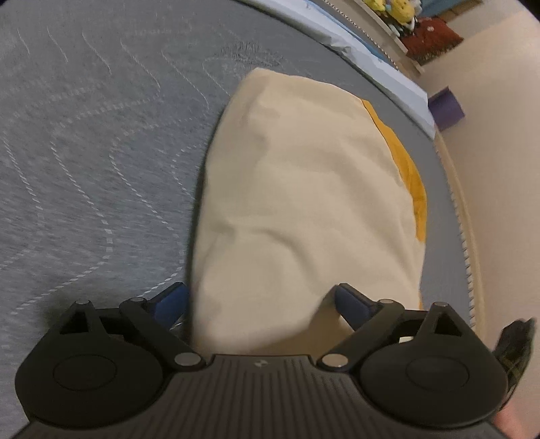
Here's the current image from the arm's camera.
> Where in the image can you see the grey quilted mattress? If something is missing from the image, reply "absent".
(x=101, y=151)
